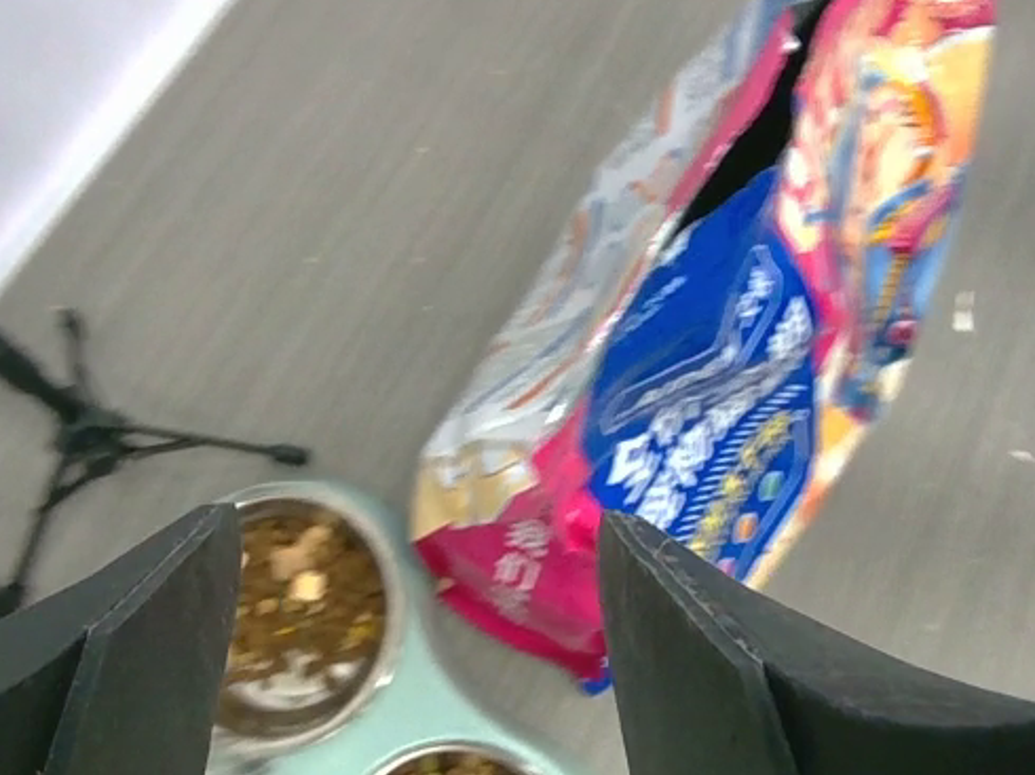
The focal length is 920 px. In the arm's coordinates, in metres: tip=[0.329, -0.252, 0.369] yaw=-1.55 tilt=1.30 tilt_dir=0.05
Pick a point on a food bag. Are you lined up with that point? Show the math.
Food bag: at (689, 374)
Where the gripper would land, going straight down: (505, 722)
Offset right in the image ≈ 0.065 m
Offset up in the image ≈ 0.070 m
Image right, in the arm's axes = (cos(yaw), sin(yaw)) = (cos(-1.55), sin(-1.55)) = (0.021, -1.000)
Image up, in the arm's axes = (-sin(yaw), cos(yaw)) = (1.000, 0.021)
Move = offset right × image right + offset up × image up = 0.065 × (0.021, -1.000) + 0.070 × (1.000, 0.021) = (0.071, -0.064) m
New position = tip + move = (0.329, -0.252) + (0.071, -0.064) = (0.400, -0.316) m
Distance to move = √(0.071² + (-0.064)²) = 0.096 m
Lined up (within 0.02 m)? 0.096 ≥ 0.02, so no
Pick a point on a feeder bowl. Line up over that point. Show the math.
Feeder bowl: at (315, 735)
Where the gripper would land, going straight down: (505, 722)
Offset right in the image ≈ -0.088 m
Offset up in the image ≈ -0.005 m
Image right, in the arm's axes = (cos(yaw), sin(yaw)) = (cos(-1.55), sin(-1.55)) = (0.021, -1.000)
Image up, in the arm's axes = (-sin(yaw), cos(yaw)) = (1.000, 0.021)
Move = offset right × image right + offset up × image up = -0.088 × (0.021, -1.000) + (-0.005) × (1.000, 0.021) = (-0.007, 0.088) m
New position = tip + move = (0.329, -0.252) + (-0.007, 0.088) = (0.322, -0.164) m
Distance to move = √((-0.007)² + 0.088²) = 0.088 m
Lined up to begin with (within 0.02 m)? 0.088 ≥ 0.02, so no
